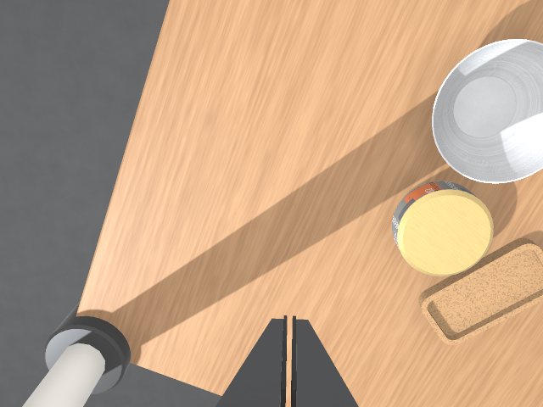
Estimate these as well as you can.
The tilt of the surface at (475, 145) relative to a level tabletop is 49°.
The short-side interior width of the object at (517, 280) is 0.05 meters.
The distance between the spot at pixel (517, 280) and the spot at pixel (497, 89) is 0.19 meters.
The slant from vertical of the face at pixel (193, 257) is 90°.
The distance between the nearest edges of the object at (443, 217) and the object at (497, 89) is 0.02 meters.
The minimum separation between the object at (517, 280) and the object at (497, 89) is 0.09 meters.
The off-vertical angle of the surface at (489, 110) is 90°.
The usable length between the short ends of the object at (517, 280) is 0.11 meters.
